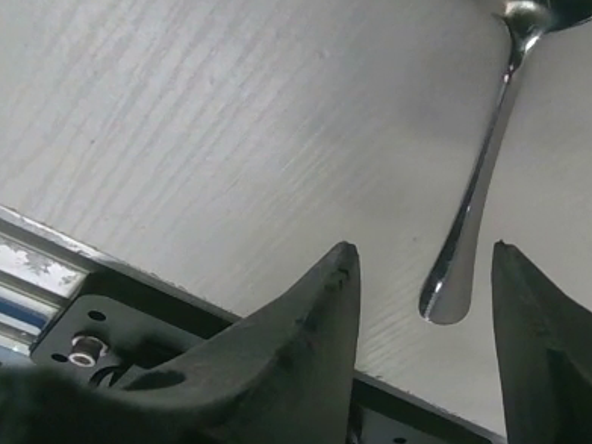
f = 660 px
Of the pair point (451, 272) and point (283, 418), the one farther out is point (451, 272).
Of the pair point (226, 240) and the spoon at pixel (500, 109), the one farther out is point (226, 240).
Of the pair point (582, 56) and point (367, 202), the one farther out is point (367, 202).
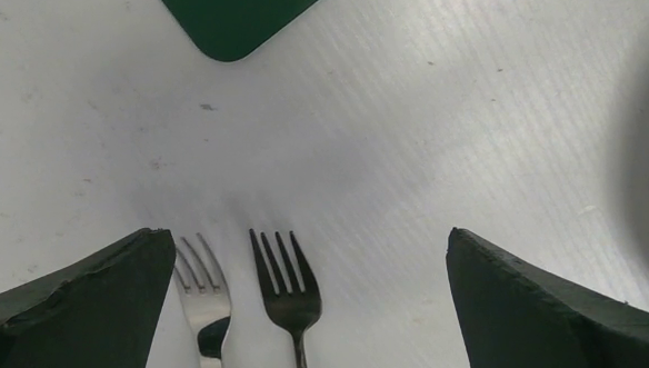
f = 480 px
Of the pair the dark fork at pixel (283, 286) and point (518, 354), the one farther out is the dark fork at pixel (283, 286).
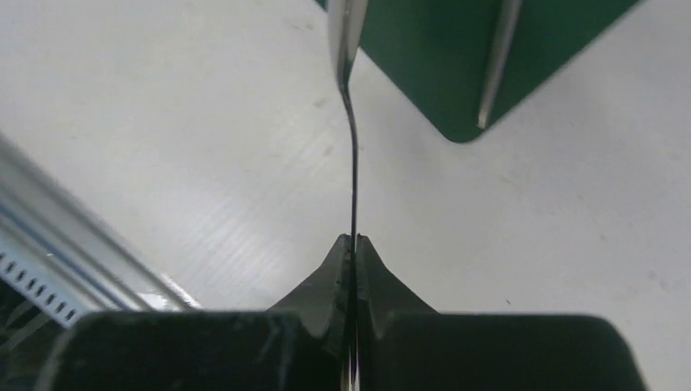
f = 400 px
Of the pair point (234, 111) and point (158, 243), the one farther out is point (158, 243).
